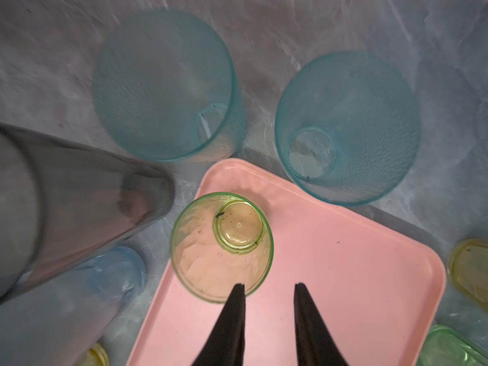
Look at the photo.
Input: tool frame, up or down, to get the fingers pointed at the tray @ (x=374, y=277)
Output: down
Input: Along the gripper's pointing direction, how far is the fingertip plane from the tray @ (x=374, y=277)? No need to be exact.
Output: about 9 centimetres
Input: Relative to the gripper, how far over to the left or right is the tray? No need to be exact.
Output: right by 11 centimetres
